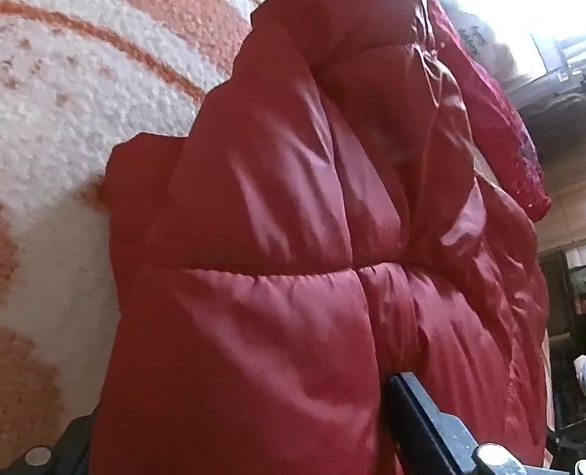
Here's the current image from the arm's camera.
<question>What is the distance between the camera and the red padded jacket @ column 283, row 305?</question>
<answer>around 8.0 centimetres</answer>
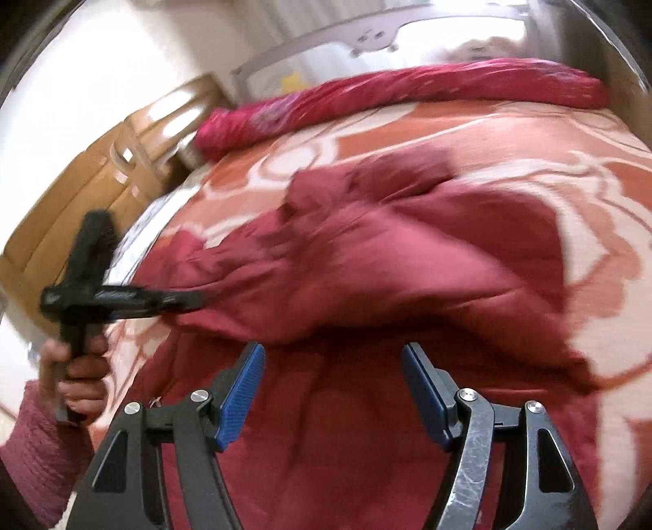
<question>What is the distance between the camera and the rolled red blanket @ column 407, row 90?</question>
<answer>around 60.8 centimetres</answer>
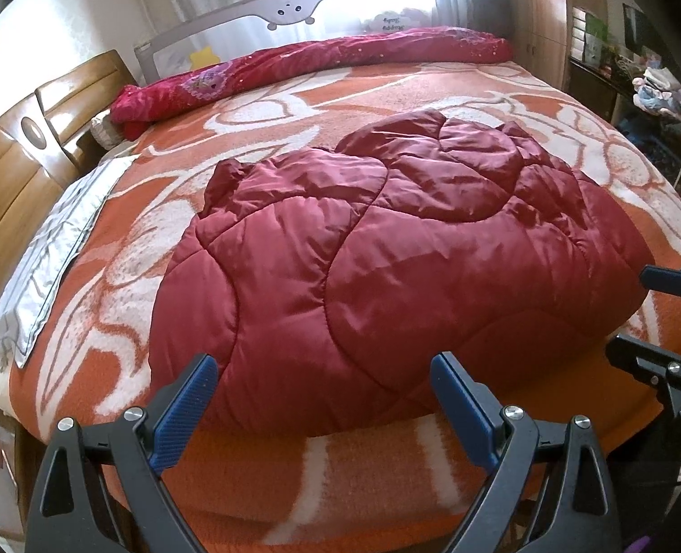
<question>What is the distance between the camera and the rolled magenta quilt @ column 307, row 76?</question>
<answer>around 81.8 centimetres</answer>
